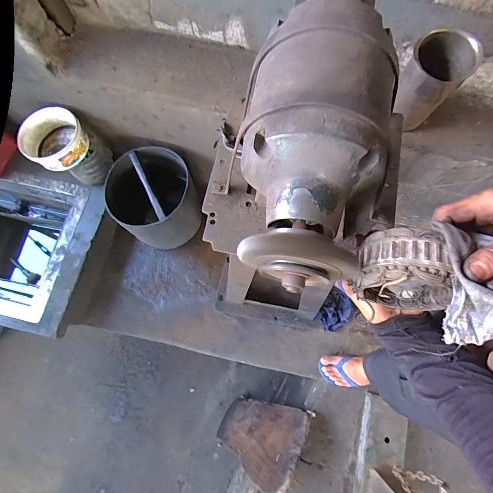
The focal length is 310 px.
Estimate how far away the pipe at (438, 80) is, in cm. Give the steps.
Endpoints: (393, 112), (472, 35)
Real size: about 25.0 cm
Apparent size = sqrt((472 - 393)^2 + (112 - 35)^2) = 110 px
Depth = focal length * real size / apparent size = 310 * 25.0 / 110 = 70.5 cm
